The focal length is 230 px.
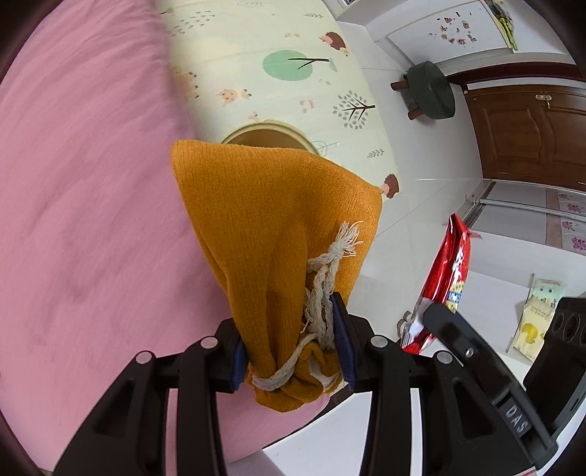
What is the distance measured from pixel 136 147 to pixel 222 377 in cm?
16.0

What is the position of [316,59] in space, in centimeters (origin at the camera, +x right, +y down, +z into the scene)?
(8.6, -73.9, 66.8)

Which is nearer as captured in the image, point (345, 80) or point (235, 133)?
point (235, 133)

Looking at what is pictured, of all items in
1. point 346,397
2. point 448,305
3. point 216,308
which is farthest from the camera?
point 346,397

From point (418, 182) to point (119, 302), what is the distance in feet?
4.20

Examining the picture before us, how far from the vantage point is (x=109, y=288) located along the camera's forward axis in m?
0.13

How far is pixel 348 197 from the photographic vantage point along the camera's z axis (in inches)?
4.53

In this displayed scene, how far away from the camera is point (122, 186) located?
123mm

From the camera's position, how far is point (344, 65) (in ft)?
2.38

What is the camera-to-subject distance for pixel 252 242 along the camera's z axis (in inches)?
3.30

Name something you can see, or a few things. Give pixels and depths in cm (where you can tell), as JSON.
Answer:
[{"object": "mustard drawstring pouch", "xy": [278, 219], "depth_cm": 9.0}, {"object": "green stool", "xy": [431, 92], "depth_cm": 71.2}, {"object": "play mat", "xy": [278, 44]}]

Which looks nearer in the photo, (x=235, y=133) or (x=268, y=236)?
(x=268, y=236)

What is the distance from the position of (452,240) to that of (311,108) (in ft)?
2.49

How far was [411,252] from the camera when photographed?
112.0cm

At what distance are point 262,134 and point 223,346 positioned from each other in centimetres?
44.8

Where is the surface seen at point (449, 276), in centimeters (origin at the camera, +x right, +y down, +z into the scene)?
(10.2, 2.1, 12.2)

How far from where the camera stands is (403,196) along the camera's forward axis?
1009 mm

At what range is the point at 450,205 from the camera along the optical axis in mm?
1272
